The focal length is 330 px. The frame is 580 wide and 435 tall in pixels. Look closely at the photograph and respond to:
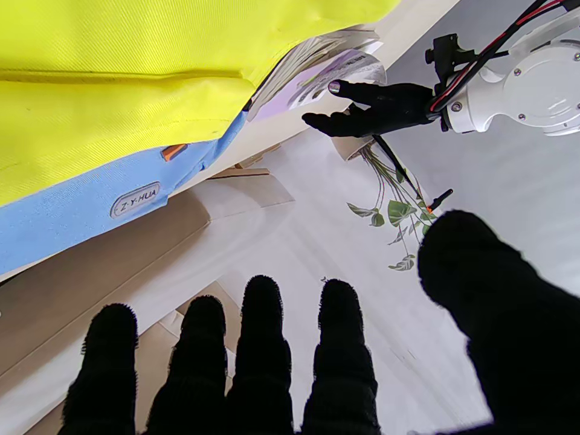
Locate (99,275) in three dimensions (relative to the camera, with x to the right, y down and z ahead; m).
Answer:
(-0.305, 0.093, 0.509)

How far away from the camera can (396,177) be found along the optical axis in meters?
1.05

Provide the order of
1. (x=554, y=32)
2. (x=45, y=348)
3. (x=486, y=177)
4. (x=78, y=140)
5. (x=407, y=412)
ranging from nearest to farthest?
1. (x=78, y=140)
2. (x=554, y=32)
3. (x=45, y=348)
4. (x=407, y=412)
5. (x=486, y=177)

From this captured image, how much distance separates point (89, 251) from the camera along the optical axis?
0.52 metres

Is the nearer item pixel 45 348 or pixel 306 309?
pixel 45 348

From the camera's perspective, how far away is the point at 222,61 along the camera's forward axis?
7.96 inches

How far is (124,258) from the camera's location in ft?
1.77

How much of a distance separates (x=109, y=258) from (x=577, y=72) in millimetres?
637

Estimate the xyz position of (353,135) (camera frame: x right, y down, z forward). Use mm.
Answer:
(92, -122, 494)

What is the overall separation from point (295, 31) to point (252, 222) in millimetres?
520

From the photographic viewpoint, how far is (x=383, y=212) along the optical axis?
98.1cm

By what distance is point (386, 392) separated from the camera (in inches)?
26.05

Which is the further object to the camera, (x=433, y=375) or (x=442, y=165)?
(x=442, y=165)

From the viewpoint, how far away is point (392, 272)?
0.87 meters

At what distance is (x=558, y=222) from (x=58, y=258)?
118.3 centimetres

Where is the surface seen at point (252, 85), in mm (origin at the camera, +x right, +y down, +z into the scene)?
(-29, -102, 253)

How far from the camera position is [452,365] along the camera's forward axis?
2.603 ft

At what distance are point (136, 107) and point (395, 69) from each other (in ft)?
3.36

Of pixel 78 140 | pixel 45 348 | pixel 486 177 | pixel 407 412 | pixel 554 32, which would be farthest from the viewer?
pixel 486 177

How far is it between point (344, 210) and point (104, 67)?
0.81 metres

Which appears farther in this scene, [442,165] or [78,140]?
[442,165]

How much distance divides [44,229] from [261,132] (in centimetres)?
40.5

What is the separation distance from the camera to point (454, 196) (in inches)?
41.33
